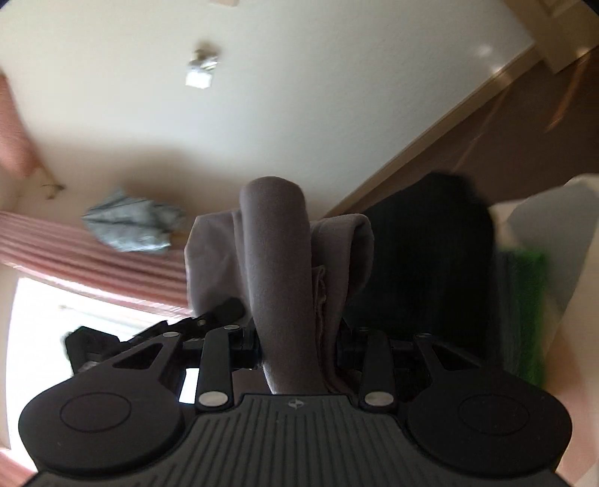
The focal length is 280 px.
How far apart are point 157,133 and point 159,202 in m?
0.57

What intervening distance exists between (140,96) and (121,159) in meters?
0.52

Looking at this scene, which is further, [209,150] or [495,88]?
[209,150]

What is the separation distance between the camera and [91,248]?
4.999 feet

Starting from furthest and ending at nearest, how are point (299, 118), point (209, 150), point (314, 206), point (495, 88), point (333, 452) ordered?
point (314, 206), point (209, 150), point (299, 118), point (495, 88), point (333, 452)

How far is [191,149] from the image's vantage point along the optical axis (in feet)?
4.12

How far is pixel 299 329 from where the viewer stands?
0.341 ft

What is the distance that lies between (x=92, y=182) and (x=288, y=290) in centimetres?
202.2

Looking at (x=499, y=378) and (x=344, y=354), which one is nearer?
(x=499, y=378)

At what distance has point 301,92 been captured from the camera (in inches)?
36.72

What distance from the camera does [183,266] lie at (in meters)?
1.77

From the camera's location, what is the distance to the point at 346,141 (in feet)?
3.85

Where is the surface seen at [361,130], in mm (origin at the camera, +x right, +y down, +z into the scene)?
(272, -533, 1092)

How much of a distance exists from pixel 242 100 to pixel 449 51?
80.4cm

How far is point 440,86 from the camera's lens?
0.79 m

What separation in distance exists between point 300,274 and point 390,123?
44.90 inches

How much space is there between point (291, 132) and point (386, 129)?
0.42 meters

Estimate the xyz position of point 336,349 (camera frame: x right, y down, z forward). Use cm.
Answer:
(1.5, 3.8, 10.6)

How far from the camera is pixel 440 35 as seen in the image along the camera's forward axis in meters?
0.59

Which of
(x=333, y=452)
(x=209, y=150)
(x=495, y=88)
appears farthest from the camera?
(x=209, y=150)

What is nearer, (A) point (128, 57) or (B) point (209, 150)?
(A) point (128, 57)

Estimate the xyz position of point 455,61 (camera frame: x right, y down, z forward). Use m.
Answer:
(0.534, -0.659, 0.667)

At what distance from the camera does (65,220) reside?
1.58 metres
